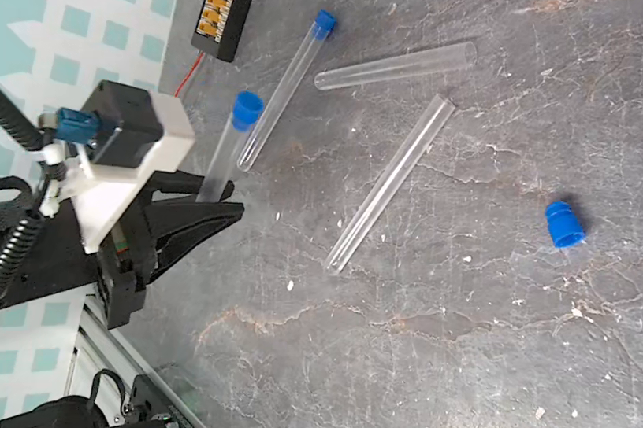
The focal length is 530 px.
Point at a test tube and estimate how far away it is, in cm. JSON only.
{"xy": [440, 108], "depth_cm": 35.9}
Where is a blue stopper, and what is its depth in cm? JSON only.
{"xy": [566, 230], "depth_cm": 27.6}
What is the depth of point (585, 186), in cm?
28.4
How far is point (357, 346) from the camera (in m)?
0.380
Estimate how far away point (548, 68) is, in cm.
30.9
